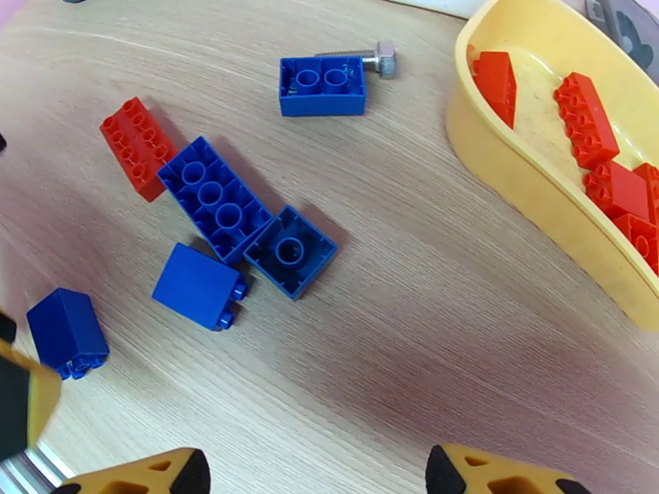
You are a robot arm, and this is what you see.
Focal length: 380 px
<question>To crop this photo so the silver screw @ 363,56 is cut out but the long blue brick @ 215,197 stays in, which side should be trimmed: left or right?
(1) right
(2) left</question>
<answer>(1) right</answer>
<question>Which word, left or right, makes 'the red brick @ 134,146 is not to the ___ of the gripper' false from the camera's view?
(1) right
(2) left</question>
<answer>(2) left</answer>
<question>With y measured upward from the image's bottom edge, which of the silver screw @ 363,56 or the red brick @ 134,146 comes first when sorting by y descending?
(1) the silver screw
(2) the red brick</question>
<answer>(1) the silver screw</answer>
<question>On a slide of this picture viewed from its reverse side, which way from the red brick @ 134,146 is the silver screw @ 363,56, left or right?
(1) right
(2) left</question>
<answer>(2) left</answer>
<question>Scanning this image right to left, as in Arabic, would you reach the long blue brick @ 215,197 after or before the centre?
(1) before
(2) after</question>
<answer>(2) after</answer>
